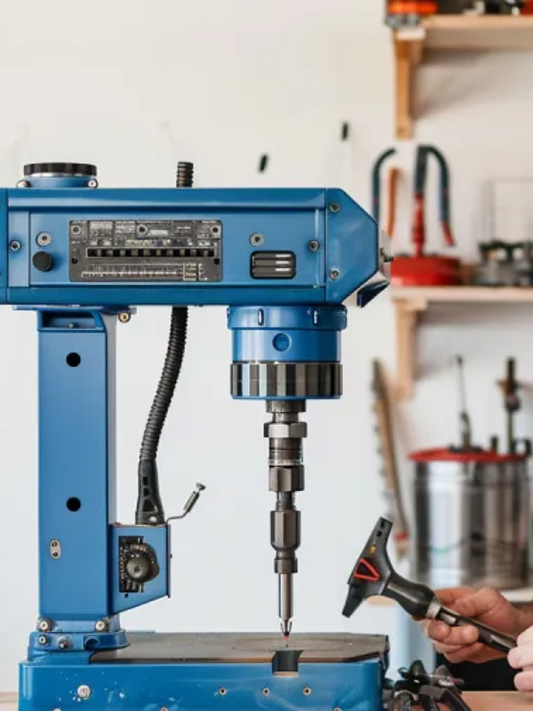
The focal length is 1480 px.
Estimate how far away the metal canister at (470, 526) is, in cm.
317.0
